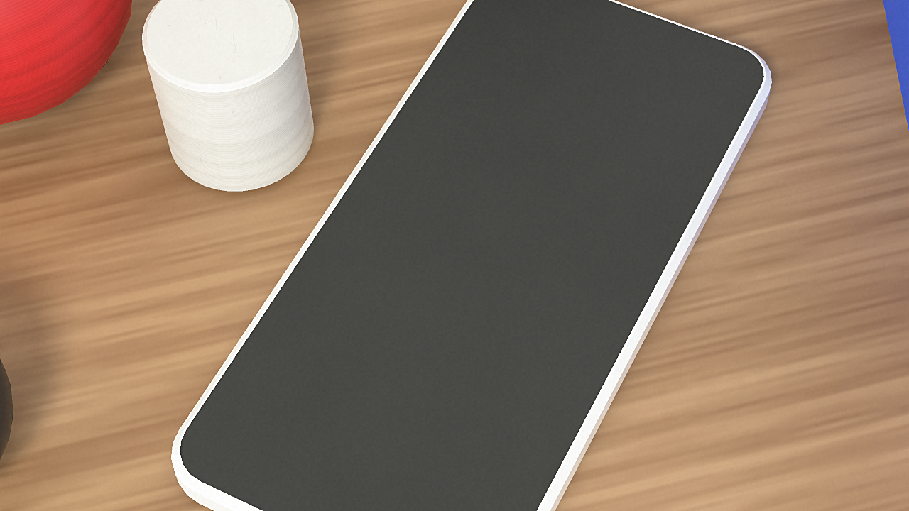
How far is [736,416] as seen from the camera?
1.151 ft

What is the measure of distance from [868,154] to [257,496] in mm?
159

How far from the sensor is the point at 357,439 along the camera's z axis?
0.34 m

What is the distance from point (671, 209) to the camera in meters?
0.37

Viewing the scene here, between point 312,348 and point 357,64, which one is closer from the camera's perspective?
point 312,348

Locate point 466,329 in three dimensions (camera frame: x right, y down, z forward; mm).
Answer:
(3, 15, 354)

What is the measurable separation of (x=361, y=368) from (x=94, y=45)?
0.09 metres

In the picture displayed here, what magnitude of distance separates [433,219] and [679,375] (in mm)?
63

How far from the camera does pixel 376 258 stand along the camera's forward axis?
1.197 feet

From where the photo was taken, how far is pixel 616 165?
37.7 centimetres

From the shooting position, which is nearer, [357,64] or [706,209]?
[706,209]

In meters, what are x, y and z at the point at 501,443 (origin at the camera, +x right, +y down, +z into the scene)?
(0.009, 0.038, 0.339)

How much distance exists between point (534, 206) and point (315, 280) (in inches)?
1.99

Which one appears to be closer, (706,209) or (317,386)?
(317,386)

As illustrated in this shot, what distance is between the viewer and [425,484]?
33.5cm

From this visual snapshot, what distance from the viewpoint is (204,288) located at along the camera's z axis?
14.62 inches

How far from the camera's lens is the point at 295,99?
371 millimetres
